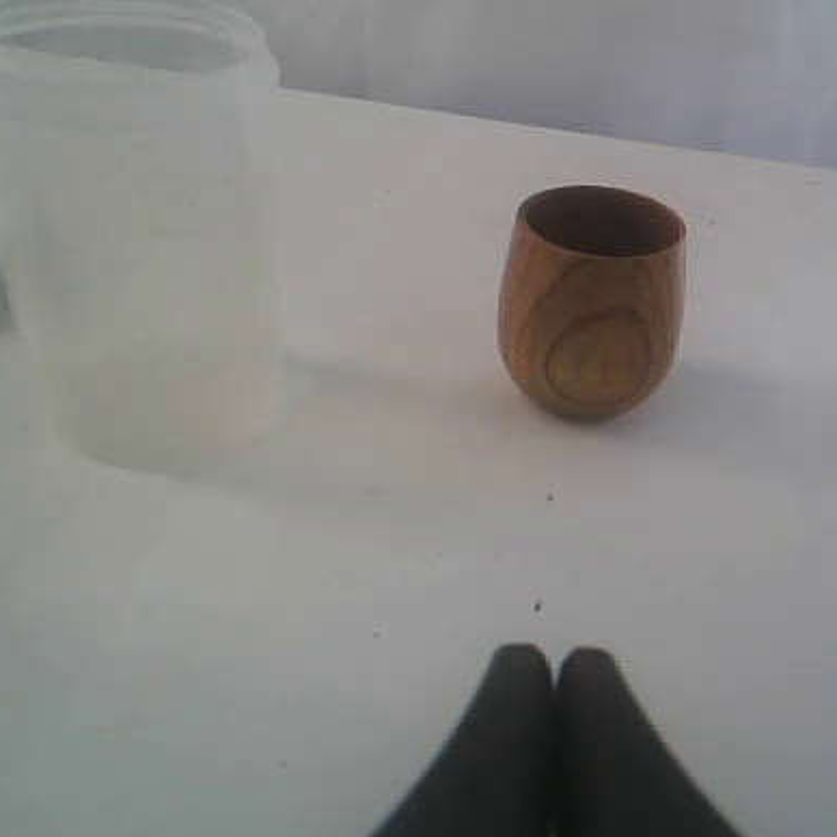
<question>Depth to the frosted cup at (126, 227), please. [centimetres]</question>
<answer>Looks like 32.8 cm.</answer>
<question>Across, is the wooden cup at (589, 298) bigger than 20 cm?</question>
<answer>No.</answer>
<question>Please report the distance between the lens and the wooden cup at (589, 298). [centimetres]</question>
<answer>It's roughly 38.8 cm from the lens.</answer>
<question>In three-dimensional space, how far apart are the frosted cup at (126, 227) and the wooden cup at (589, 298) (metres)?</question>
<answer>Somewhere around 0.157 m.</answer>
